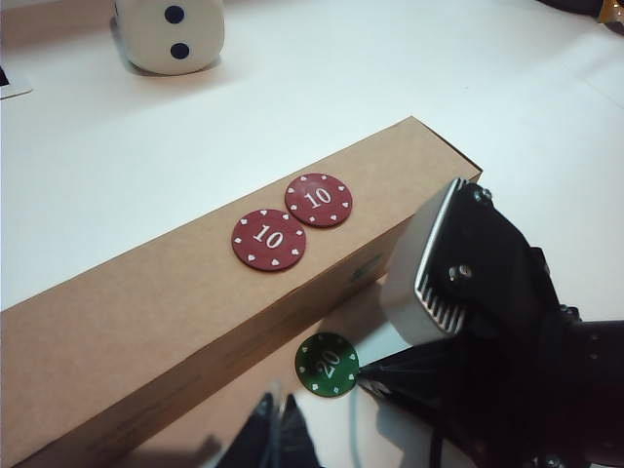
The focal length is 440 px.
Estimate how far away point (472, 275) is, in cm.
15.8
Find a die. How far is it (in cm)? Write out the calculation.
Position in the image: (170, 36)
Edges: (121, 37), (223, 37)
Size in the image = 223 - 121 = 102 px
Real size ≈ 8.2 cm
Distance = focal length · real size / size in the image = 440 · 8.2 / 102 = 35.4 cm
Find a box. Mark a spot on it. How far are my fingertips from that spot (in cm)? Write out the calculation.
Where the fingertips would meet: at (277, 412), depth ≈ 9.5 cm
Box: at (111, 353), depth ≈ 18.8 cm
Ahead = object depth - fingertip depth = 18.8 - 9.5 = 9.3 cm
Right of the fingertips ≈ -7.9 cm
Down from the fingertips ≈ 1.2 cm
Distance = √(ahead² + right² + down²) = √(9.3² + (-7.9)² + 1.2²) = 12.3 cm
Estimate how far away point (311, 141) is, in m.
0.374
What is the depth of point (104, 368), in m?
0.184
